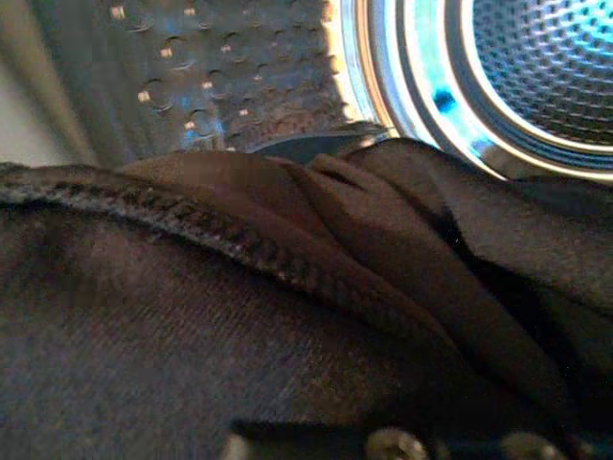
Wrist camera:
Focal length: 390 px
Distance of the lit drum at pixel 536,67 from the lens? The camera is 43.8cm from the lit drum at pixel 536,67.
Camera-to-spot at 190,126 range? Around 31.4cm.
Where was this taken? It looks like the inside of a metal washer or dryer drum.
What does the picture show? A close-up of dark fabric with a visible seam, in front of a shiny, perforated metal drum interior.
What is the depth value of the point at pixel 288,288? 6.5cm, roughly.
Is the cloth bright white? No, it's dark brown or black.
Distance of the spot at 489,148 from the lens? 47.4cm.
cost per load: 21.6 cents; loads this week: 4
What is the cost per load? 21.6 cents
